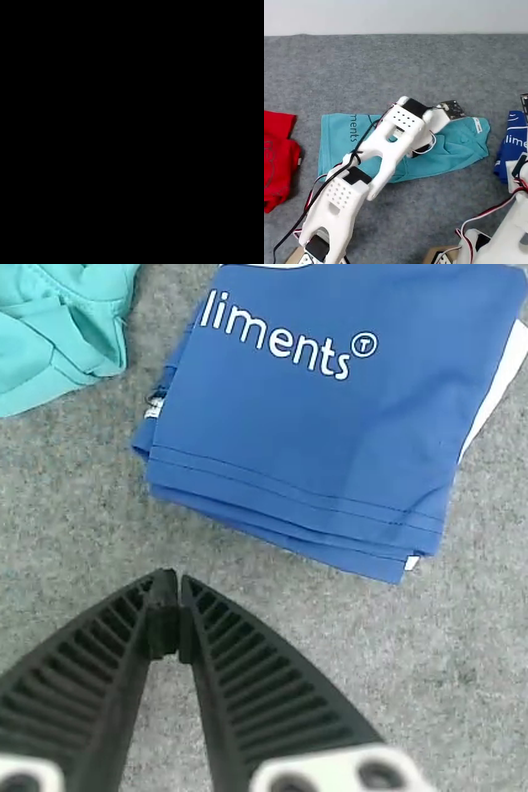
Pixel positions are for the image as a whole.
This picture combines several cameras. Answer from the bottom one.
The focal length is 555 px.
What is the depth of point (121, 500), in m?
0.278
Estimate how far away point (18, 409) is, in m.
0.255
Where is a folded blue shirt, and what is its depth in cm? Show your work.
Position in the image: (350, 410)
Endpoints: (195, 317), (470, 442)
Apparent size = √((470 − 195)² + (442 − 317)²) = 302 px
Actual size ≈ 14.4 cm
Distance = focal length × actual size / apparent size = 555 × 14.4 / 302 = 26.5 cm
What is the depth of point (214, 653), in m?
0.106
